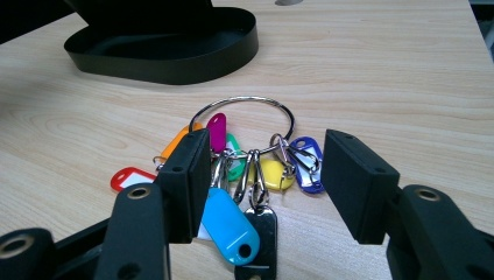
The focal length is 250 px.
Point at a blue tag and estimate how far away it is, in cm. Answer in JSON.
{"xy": [231, 230], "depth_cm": 13.7}
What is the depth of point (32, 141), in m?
0.246
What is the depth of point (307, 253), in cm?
13.4
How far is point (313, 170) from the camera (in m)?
0.161
